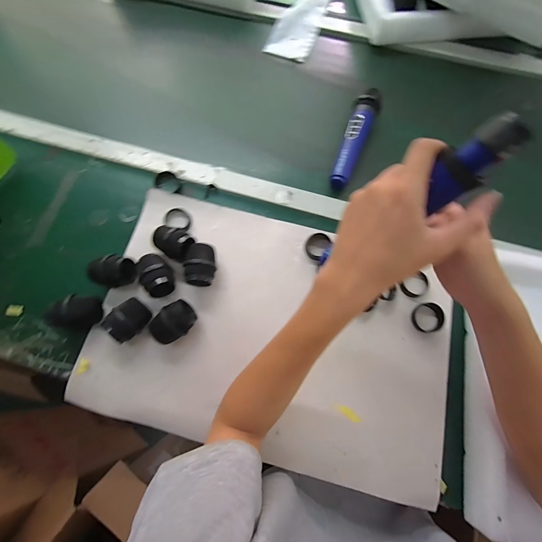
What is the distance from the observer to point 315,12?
614 millimetres

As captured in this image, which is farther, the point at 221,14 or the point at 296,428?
the point at 221,14

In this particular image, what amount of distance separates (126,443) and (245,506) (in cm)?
73.5

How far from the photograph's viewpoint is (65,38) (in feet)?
2.047

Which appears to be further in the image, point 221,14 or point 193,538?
point 221,14

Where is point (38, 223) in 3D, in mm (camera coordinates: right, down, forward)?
(-382, -78, 450)

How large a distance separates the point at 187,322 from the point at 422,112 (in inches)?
29.58

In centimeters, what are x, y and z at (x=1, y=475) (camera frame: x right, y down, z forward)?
(-55.3, 42.0, 56.2)

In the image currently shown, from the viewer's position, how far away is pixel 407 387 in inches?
15.13

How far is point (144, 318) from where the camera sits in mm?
388

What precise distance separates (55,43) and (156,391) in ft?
2.599

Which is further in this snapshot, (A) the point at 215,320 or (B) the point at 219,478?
(A) the point at 215,320

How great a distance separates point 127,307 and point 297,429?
286 millimetres

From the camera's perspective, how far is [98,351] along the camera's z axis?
0.392m

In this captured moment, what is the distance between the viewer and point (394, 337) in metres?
0.403

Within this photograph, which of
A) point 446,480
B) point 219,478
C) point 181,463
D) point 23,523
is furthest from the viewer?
point 23,523

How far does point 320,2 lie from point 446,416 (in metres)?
0.847

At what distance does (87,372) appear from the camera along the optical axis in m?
0.382

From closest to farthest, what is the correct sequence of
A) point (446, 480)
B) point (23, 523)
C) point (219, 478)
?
point (219, 478)
point (446, 480)
point (23, 523)

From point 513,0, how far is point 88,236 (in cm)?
86.7

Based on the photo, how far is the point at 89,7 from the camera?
62.7cm

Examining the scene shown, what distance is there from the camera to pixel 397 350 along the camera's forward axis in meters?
0.399

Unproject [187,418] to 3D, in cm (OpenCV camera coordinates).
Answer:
(-11.2, 19.8, 36.6)
